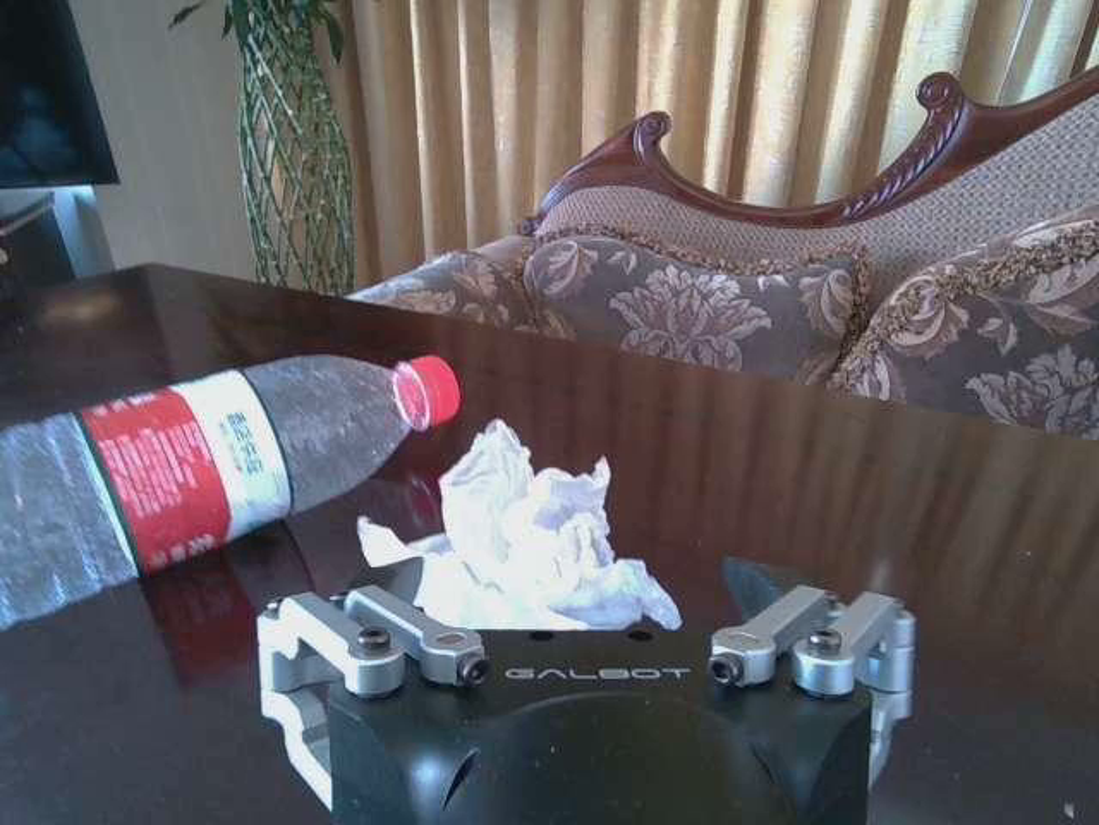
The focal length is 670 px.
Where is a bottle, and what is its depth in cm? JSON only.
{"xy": [124, 488], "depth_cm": 22.0}
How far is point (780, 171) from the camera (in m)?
1.899
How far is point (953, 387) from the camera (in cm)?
110.7
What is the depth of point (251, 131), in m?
1.830
